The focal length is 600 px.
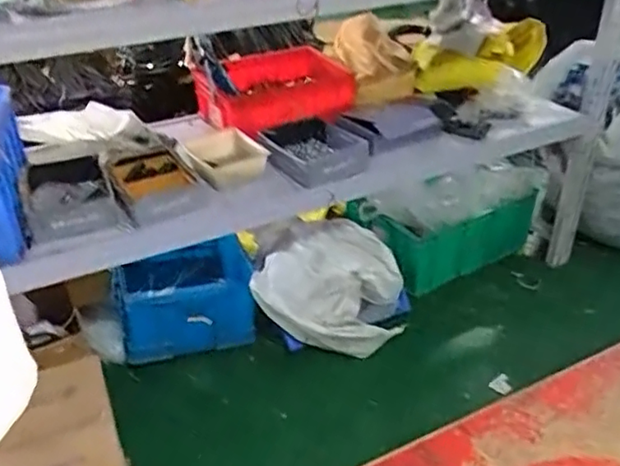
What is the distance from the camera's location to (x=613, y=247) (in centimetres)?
240.3

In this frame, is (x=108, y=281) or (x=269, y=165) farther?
(x=108, y=281)

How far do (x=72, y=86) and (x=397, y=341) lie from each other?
179.0 centimetres

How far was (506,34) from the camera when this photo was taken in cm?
199.1

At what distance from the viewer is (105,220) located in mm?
1342

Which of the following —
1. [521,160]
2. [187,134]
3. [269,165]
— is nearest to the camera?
[269,165]

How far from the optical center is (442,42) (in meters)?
2.072

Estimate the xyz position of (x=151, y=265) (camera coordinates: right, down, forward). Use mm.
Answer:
(-612, 126, 2331)

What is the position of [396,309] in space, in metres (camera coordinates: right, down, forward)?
(0.277, 0.245, 1.925)

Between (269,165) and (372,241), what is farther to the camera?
(372,241)

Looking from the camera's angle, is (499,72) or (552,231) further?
(552,231)

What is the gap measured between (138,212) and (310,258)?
59.2 centimetres

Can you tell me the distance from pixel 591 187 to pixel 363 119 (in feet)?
3.246

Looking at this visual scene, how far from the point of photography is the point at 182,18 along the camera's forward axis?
122.2 centimetres

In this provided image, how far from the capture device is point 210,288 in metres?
2.001

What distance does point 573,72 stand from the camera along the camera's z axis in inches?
89.66

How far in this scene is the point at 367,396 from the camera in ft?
5.783

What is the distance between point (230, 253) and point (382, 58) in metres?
0.781

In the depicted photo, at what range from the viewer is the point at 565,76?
91.71 inches

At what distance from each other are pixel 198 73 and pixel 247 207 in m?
0.664

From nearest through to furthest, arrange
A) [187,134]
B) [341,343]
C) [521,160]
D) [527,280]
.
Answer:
1. [341,343]
2. [187,134]
3. [527,280]
4. [521,160]

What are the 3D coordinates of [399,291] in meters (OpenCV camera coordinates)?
(0.275, 0.181, 1.859)

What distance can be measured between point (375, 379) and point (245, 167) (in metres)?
0.767
